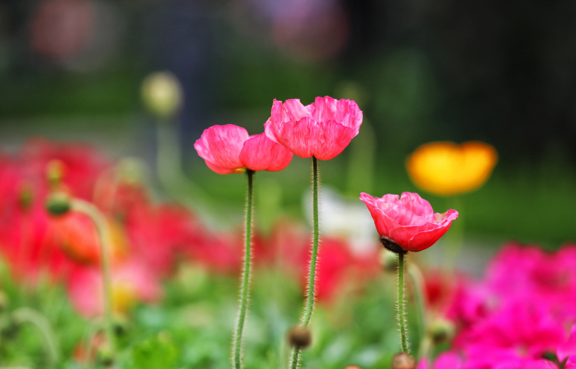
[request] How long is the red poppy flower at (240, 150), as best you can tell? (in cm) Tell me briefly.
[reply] Best guess, 7.0 cm.
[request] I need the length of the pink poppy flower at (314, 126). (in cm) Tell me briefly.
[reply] Looks like 6.6 cm.
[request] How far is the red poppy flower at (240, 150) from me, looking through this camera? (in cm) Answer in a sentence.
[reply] I'd say 65.9 cm.
